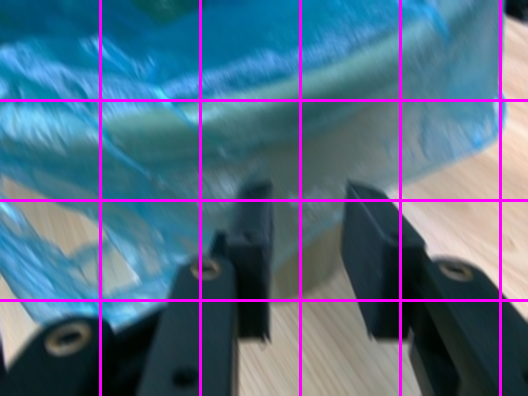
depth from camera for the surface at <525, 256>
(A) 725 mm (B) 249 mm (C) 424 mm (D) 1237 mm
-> B
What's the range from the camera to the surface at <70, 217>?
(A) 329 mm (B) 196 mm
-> A
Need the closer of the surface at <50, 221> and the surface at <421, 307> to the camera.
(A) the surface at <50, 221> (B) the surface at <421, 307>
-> B
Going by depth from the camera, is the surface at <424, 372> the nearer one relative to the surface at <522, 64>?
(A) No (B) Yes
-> B
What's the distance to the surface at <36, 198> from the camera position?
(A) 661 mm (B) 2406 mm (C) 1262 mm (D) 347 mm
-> D
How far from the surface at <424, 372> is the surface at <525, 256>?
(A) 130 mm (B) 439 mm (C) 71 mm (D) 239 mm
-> D
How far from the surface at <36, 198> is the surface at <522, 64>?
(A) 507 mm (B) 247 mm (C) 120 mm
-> A
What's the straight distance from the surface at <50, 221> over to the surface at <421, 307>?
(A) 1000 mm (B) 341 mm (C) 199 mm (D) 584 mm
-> B
